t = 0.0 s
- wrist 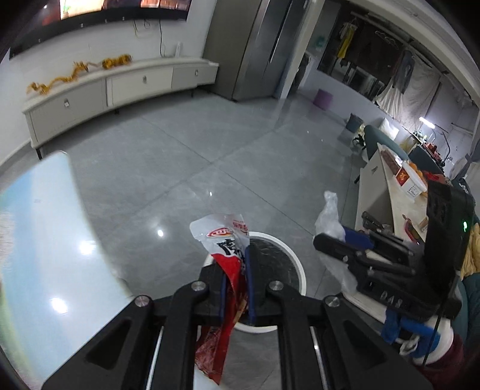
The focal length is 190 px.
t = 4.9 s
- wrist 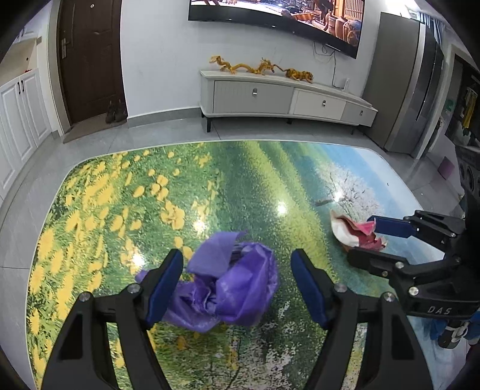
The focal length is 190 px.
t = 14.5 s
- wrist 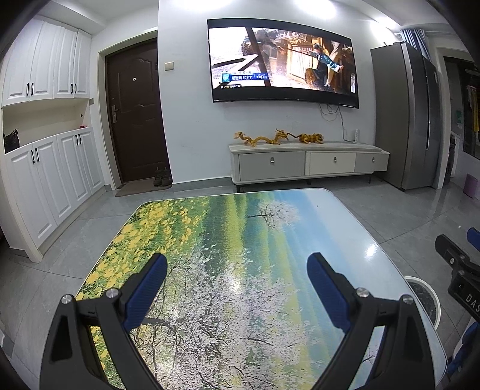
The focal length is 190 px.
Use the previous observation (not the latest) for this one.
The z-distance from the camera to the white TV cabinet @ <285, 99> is 1.165 metres.
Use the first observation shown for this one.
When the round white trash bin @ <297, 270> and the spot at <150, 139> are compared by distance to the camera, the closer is the round white trash bin @ <297, 270>.
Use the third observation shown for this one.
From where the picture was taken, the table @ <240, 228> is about 0.385 metres away.
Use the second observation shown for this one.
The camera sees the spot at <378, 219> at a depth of 0.135 metres.
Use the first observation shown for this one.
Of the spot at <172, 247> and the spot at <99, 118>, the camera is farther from the spot at <99, 118>.
